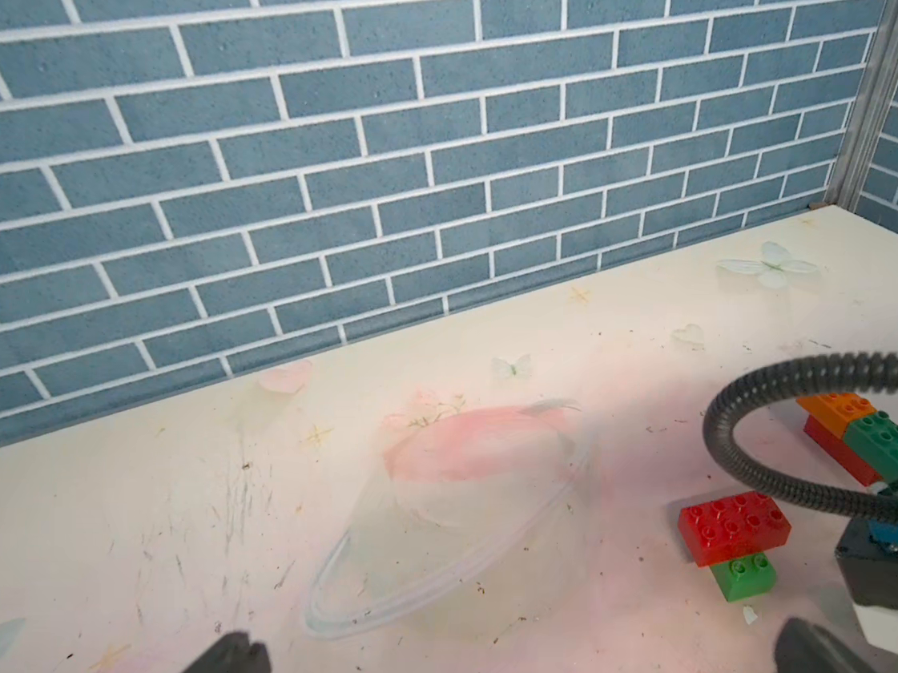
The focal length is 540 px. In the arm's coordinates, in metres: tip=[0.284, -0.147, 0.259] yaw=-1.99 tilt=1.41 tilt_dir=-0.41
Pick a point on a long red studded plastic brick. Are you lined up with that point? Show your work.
Long red studded plastic brick: at (738, 525)
Going straight down, the gripper lands: below the image
Error right in the image ≈ 0.139 m
Error up in the image ≈ 0.169 m
Image right, in the arm's axes = (cos(yaw), sin(yaw)) = (cos(-1.99), sin(-1.99)) = (-0.407, -0.913)
Image up, in the arm's axes = (-sin(yaw), cos(yaw)) = (0.913, -0.407)
Move = error right × image right + error up × image up = 0.139 × (-0.407, -0.913) + 0.169 × (0.913, -0.407) = (0.098, -0.196) m
Target = tip + move = (0.284, -0.147) + (0.098, -0.196) = (0.382, -0.343) m
Distance to move = √(0.098² + (-0.196)²) = 0.219 m
Lined up (within 0.02 m)? 0.219 ≥ 0.02, so no
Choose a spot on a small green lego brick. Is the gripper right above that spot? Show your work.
Small green lego brick: at (742, 574)
Going straight down, the gripper lands: below the image
Error right in the image ≈ 0.139 m
Error up in the image ≈ 0.148 m
Image right, in the arm's axes = (cos(yaw), sin(yaw)) = (cos(-1.99), sin(-1.99)) = (-0.407, -0.913)
Image up, in the arm's axes = (-sin(yaw), cos(yaw)) = (0.913, -0.407)
Move = error right × image right + error up × image up = 0.139 × (-0.407, -0.913) + 0.148 × (0.913, -0.407) = (0.079, -0.187) m
Target = tip + move = (0.284, -0.147) + (0.079, -0.187) = (0.363, -0.334) m
Distance to move = √(0.079² + (-0.187)²) = 0.203 m
Lined up (within 0.02 m)? 0.203 ≥ 0.02, so no
